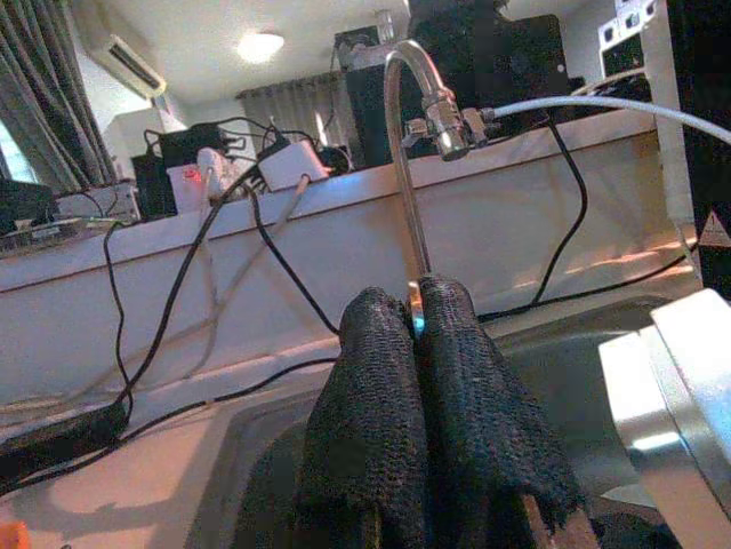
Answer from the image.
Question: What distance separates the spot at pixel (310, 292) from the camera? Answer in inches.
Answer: 21.8

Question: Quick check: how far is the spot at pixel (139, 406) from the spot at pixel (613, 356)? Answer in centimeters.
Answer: 56.9

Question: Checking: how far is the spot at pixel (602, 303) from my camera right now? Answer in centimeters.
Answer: 56.7

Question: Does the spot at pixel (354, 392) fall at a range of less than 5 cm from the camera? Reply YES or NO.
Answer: NO

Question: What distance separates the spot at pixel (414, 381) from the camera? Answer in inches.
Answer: 2.7

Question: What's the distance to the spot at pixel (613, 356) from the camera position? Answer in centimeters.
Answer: 9.8

